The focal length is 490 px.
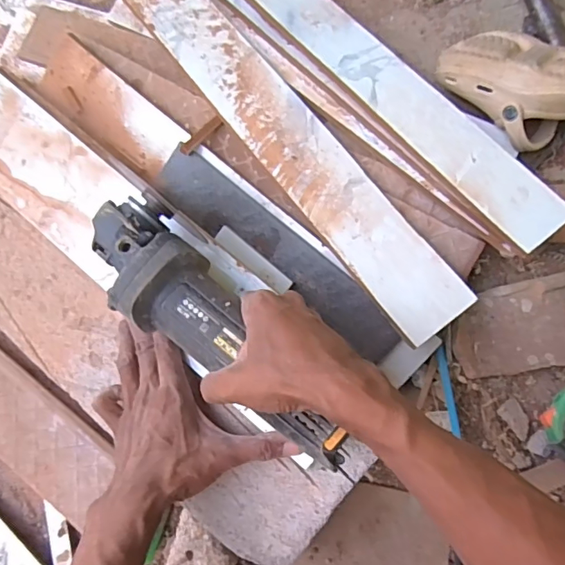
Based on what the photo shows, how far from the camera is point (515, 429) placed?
47.8 cm

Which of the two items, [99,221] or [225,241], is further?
[225,241]

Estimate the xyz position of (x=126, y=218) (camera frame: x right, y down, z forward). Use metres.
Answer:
(-0.119, -0.049, 0.387)

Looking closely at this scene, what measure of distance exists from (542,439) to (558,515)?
9.27 inches

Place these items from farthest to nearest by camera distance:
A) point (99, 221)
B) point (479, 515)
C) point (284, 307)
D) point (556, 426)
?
point (556, 426) > point (99, 221) > point (284, 307) > point (479, 515)

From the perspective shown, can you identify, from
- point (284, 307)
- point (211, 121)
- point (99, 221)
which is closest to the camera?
point (284, 307)

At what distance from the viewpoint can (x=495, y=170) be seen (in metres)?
0.450

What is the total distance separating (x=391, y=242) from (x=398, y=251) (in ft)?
0.034

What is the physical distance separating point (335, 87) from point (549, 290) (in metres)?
0.298

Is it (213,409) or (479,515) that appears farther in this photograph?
(213,409)

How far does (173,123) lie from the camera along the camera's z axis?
1.718ft

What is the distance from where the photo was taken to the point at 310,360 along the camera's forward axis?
12.29 inches

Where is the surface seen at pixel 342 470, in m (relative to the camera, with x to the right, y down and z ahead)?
(0.051, 0.160, 0.408)

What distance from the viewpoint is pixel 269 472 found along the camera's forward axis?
41.4 cm

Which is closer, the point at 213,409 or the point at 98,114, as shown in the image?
the point at 213,409

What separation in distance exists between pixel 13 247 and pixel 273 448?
1.036 feet

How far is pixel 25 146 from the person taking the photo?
49.2 cm

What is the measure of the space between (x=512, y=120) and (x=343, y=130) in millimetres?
163

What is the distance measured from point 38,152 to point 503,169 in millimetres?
439

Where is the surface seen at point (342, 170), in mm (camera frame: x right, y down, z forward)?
(60, -111, 492)

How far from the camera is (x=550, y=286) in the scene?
48.3cm

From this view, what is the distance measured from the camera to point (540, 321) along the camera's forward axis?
0.483 metres

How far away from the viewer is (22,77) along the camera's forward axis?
2.020ft
